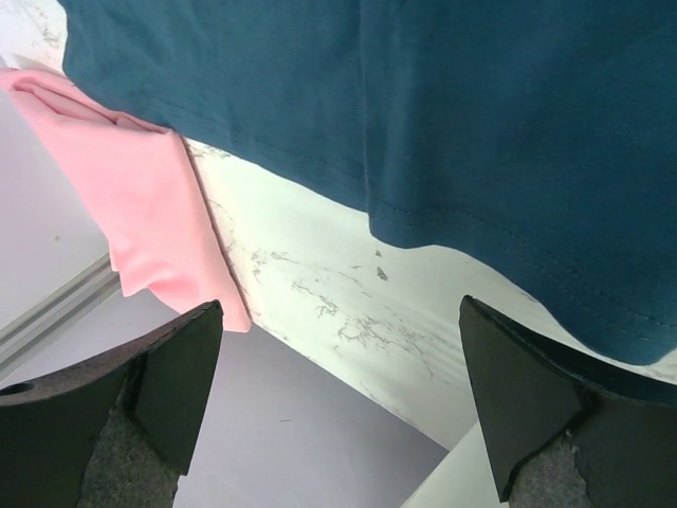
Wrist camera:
| closest to lens, the spot at (x=596, y=169) or the spot at (x=268, y=233) | The spot at (x=596, y=169). |
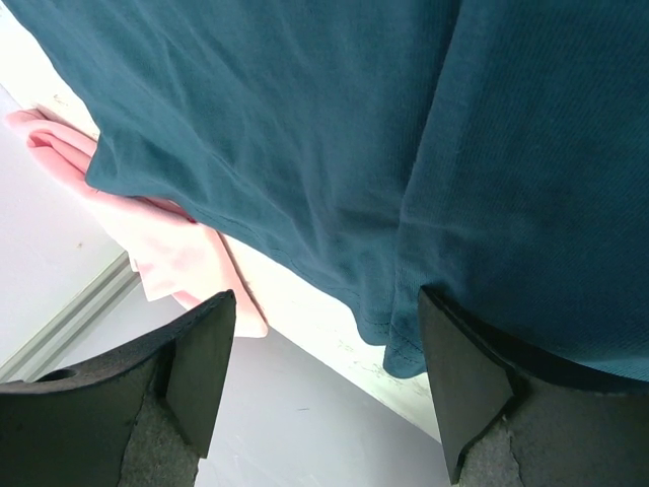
| closest to lens, the spot at (x=122, y=172) or the spot at (x=112, y=37) | The spot at (x=112, y=37). |
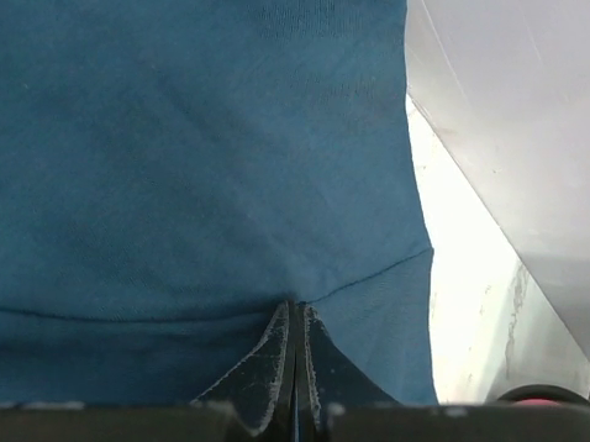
| closest to lens, the spot at (x=177, y=312) or the spot at (x=580, y=116) | The spot at (x=177, y=312). |
